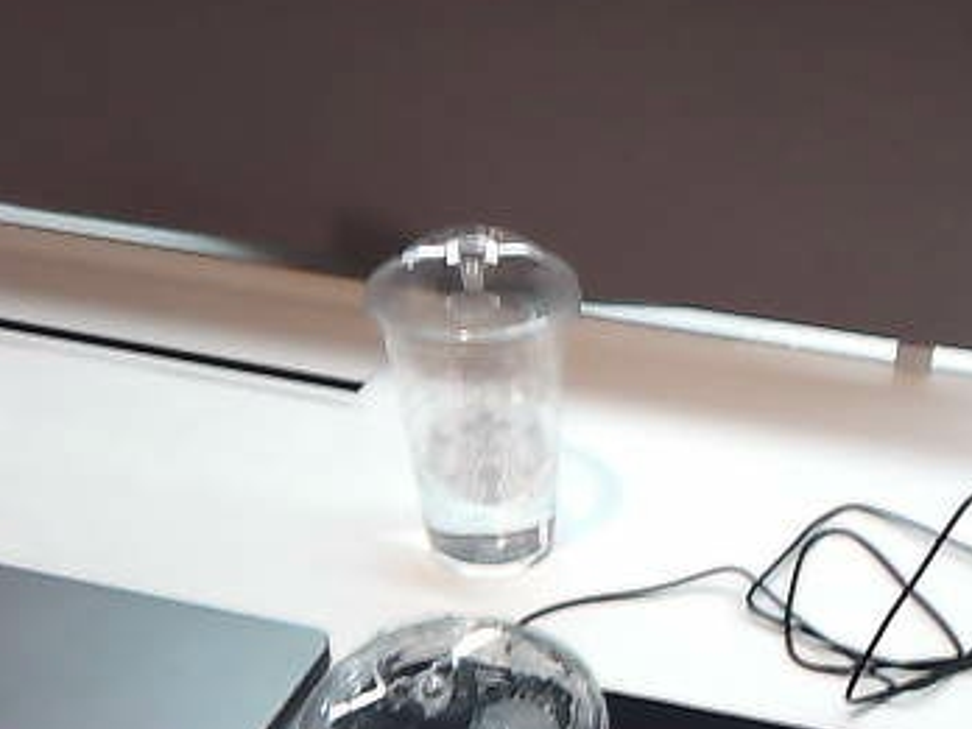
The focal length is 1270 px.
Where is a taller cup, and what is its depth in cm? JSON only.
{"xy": [473, 303], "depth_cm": 55.6}
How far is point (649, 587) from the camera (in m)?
0.62
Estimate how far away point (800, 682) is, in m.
0.57
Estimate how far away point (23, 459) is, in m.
0.70
